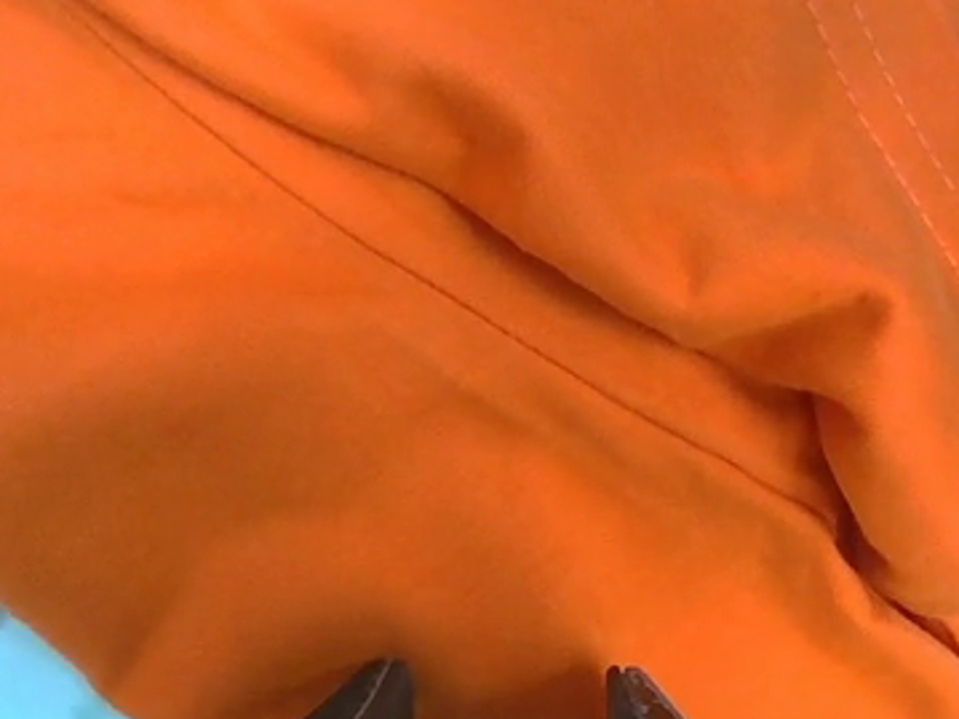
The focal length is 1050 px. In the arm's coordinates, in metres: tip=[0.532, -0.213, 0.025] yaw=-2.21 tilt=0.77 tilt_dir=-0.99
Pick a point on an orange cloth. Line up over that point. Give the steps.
Orange cloth: at (519, 276)
Spot straight below the gripper: (500, 678)
Offset right in the image ≈ 0.003 m
Offset up in the image ≈ 0.057 m
Image right, in the arm's axes = (cos(yaw), sin(yaw)) = (cos(-2.21), sin(-2.21)) = (-0.597, -0.803)
Image up, in the arm's axes = (-sin(yaw), cos(yaw)) = (0.803, -0.597)
Move = offset right × image right + offset up × image up = 0.003 × (-0.597, -0.803) + 0.057 × (0.803, -0.597) = (0.044, -0.036) m
Goal = tip + move = (0.532, -0.213) + (0.044, -0.036) = (0.576, -0.249) m
Distance to move = √(0.044² + (-0.036)²) = 0.057 m
Already lined up (within 0.02 m)? 0.057 ≥ 0.02, so no
